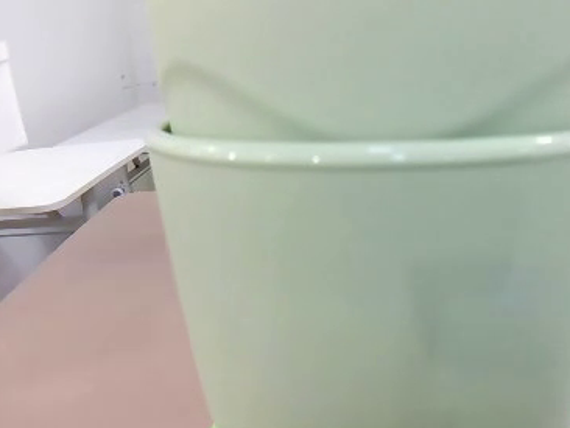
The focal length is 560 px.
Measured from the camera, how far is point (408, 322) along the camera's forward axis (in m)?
0.067

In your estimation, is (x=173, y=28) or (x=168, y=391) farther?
(x=168, y=391)

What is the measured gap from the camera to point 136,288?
639 mm

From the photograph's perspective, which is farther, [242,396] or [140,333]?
[140,333]

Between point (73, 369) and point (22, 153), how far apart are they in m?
1.306

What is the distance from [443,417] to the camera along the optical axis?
2.83 inches

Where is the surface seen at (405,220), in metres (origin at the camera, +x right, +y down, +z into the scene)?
(0.013, 0.001, 0.062)

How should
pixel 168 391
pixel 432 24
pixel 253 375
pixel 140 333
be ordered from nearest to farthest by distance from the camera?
pixel 432 24
pixel 253 375
pixel 168 391
pixel 140 333

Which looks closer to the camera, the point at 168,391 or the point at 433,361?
the point at 433,361

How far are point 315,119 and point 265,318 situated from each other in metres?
0.027

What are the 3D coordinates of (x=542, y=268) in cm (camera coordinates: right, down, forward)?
(3.2, 0.7, 6.5)

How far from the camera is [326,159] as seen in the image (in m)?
0.062

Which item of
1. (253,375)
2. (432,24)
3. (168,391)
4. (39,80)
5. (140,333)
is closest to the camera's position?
(432,24)

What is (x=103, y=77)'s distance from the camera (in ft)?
9.890

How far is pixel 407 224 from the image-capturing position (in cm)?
6.2

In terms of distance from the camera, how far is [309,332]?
71 mm

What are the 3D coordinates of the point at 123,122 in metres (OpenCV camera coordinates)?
(-0.793, -0.448, 2.676)

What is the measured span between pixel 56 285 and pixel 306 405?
66.1cm

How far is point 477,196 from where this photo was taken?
0.060 meters

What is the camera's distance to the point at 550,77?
0.059m

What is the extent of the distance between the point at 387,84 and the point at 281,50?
0.013m

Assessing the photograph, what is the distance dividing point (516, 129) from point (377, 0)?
0.071 feet
